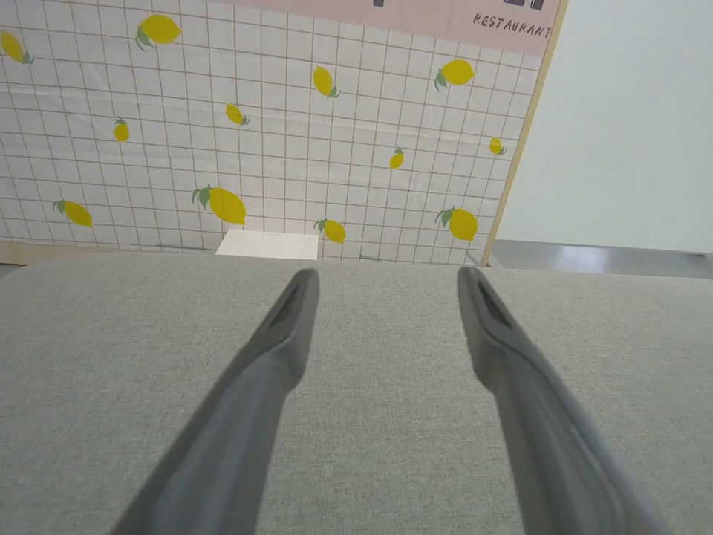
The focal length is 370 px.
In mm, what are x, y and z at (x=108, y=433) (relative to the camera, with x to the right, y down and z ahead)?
(-145, 97, 217)

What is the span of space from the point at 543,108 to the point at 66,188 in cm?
122.3

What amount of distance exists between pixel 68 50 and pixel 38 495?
0.834 metres

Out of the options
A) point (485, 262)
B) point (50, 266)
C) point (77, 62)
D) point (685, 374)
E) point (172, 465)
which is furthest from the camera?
point (485, 262)

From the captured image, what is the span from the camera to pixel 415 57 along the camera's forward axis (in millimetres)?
733

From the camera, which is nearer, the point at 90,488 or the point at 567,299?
the point at 90,488

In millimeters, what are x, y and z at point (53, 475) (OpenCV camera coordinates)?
(-161, 111, 194)

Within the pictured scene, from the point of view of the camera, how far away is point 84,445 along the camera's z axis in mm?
209

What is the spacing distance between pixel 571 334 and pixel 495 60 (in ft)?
2.182

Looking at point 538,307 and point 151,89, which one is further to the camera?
point 151,89

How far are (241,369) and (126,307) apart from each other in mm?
298

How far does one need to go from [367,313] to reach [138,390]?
0.182 metres

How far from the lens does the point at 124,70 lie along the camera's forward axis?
2.333 feet

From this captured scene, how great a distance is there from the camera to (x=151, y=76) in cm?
71.9

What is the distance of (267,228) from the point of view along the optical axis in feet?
3.013

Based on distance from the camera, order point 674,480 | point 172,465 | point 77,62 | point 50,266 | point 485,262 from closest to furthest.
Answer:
point 172,465 < point 674,480 < point 50,266 < point 77,62 < point 485,262

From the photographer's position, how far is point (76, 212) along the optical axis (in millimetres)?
866

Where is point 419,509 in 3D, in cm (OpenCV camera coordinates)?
(3.3, 12.9, 19.3)

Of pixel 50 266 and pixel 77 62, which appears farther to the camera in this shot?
pixel 77 62

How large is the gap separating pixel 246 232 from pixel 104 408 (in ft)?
2.367

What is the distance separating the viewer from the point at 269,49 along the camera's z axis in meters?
0.707

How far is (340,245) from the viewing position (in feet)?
3.140

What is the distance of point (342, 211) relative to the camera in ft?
2.972
